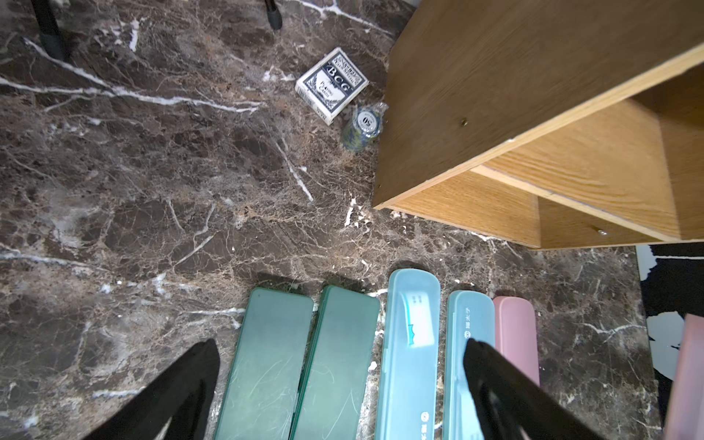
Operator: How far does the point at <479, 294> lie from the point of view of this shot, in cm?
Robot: About 36.4 cm.
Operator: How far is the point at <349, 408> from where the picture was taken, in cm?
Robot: About 26.6 cm.
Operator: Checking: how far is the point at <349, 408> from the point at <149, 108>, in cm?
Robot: About 38.4 cm.
